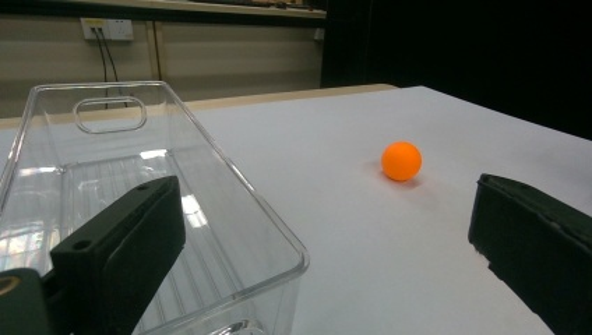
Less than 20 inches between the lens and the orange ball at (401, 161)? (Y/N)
Y

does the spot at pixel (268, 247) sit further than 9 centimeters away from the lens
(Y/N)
Y

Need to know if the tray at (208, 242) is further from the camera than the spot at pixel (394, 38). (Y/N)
N

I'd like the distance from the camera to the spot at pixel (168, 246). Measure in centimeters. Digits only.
7.8

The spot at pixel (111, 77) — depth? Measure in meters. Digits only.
1.307

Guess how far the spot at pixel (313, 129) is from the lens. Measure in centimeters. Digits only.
41.4

